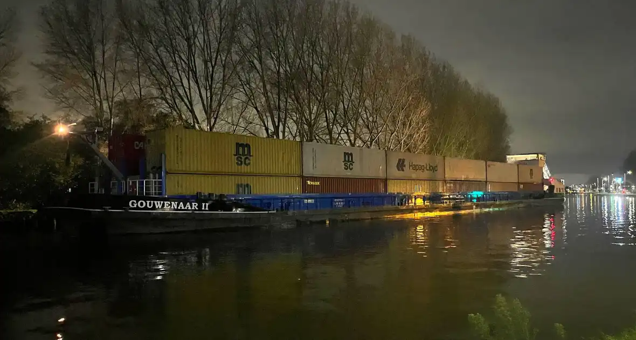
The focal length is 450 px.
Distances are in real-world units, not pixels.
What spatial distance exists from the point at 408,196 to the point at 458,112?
61.3 feet

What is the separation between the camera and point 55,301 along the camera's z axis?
8.18 meters

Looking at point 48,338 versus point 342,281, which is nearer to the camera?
point 48,338

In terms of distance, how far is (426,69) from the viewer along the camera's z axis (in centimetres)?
4375

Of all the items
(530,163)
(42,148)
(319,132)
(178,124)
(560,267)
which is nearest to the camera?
(560,267)

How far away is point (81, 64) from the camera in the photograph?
2977 cm

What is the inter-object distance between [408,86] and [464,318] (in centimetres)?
3559

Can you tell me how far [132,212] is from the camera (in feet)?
56.9

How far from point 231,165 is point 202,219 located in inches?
128

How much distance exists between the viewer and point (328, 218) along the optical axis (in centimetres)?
2634

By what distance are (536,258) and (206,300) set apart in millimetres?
9141

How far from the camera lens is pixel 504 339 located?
14.2 ft

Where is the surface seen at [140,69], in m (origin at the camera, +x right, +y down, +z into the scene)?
(-11.96, -6.75, 30.52)

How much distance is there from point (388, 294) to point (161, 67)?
26.2m

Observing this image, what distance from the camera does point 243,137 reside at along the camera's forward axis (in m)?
22.1

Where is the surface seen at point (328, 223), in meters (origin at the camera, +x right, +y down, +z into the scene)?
(0.61, 3.10, 26.42)

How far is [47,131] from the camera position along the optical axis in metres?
28.3

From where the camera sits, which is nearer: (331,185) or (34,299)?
(34,299)

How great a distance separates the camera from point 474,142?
55.7m

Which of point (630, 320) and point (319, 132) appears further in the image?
point (319, 132)

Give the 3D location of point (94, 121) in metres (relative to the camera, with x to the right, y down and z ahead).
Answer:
(-15.67, -3.41, 31.62)

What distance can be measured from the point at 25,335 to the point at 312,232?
15.6 meters

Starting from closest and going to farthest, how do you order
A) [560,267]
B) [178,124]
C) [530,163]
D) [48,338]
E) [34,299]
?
[48,338] → [34,299] → [560,267] → [178,124] → [530,163]
